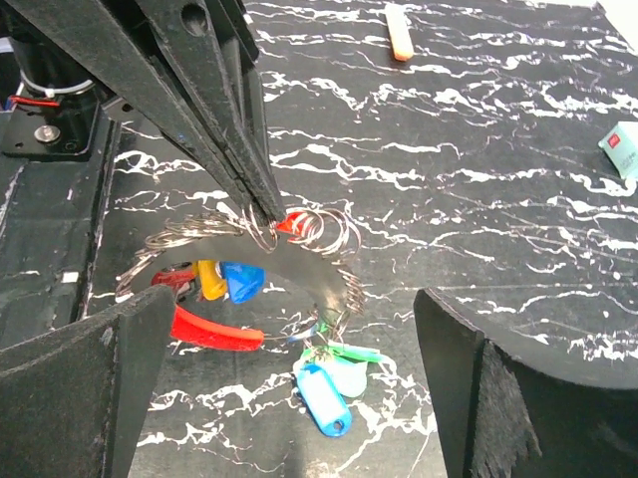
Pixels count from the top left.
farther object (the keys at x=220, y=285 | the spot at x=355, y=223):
The spot at x=355, y=223.
